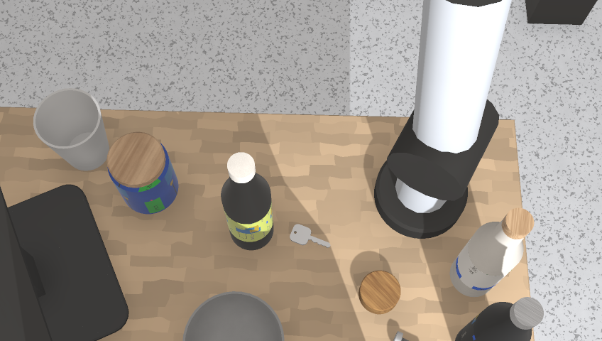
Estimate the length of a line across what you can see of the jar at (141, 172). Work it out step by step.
Actual size: about 7.4 cm
Endpoints: (115, 186), (169, 159)
Size in the image = sqrt((169 - 115)^2 + (186 - 159)^2) = 60 px
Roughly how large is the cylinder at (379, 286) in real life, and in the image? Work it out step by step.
Actual size: about 5.5 cm
Endpoints: (379, 271), (379, 313)
Size in the image = 313 - 271 = 42 px
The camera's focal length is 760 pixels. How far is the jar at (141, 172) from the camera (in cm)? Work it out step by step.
Depth = focal length * actual size / size in the image = 760 * 7.4 / 60 = 93.7 cm
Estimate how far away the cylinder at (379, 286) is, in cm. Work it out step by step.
Depth = focal length * actual size / size in the image = 760 * 5.5 / 42 = 99.5 cm
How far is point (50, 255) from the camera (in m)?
1.011
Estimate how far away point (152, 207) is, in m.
1.018
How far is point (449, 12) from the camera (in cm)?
61.2
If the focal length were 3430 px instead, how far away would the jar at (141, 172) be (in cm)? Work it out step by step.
Depth = focal length * actual size / size in the image = 3430 * 7.4 / 60 = 423.0 cm
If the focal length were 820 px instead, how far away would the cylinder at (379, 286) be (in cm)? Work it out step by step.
Depth = focal length * actual size / size in the image = 820 * 5.5 / 42 = 107.4 cm
